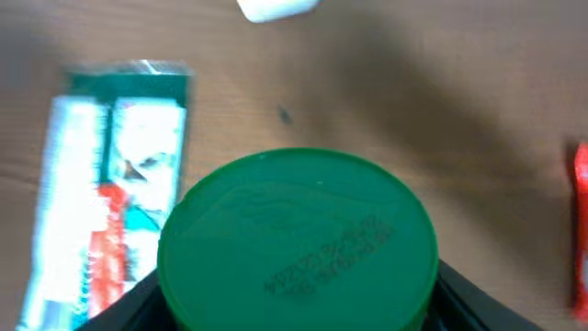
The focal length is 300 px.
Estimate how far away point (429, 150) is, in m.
0.314
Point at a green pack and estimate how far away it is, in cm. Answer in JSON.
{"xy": [111, 185], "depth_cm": 29.4}
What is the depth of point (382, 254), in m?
0.066
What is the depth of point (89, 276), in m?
0.276
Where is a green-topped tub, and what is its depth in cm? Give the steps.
Location: (296, 241)
Endpoints: (161, 239), (435, 239)
Apparent size = 435 − 161 = 274 px
True size ≈ 6.4 cm
Depth = focal length × true size ÷ apparent size = 300 × 6.4 ÷ 274 = 7.0 cm
